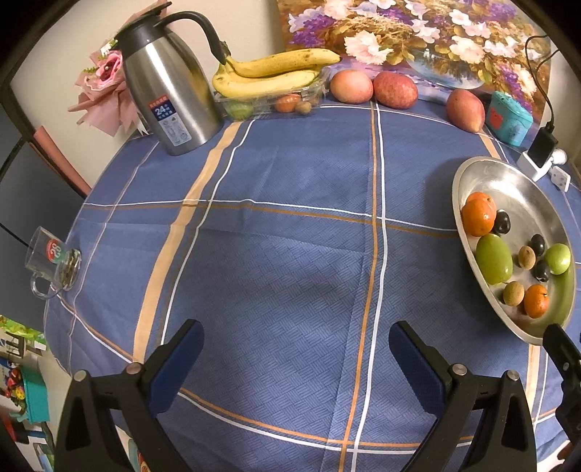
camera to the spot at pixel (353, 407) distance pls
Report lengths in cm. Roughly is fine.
The spot at pixel (353, 407) sits about 14 centimeters away.

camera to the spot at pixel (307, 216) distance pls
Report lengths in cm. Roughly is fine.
The spot at pixel (307, 216) sits about 22 centimeters away.

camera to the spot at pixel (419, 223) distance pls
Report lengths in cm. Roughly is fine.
The spot at pixel (419, 223) sits about 20 centimeters away.

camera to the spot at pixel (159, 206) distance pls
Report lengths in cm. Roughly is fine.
The spot at pixel (159, 206) sits about 27 centimeters away.

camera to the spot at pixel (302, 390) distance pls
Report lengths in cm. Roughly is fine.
The spot at pixel (302, 390) sits about 15 centimeters away.

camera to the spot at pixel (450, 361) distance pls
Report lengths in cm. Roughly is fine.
The spot at pixel (450, 361) sits about 14 centimeters away.

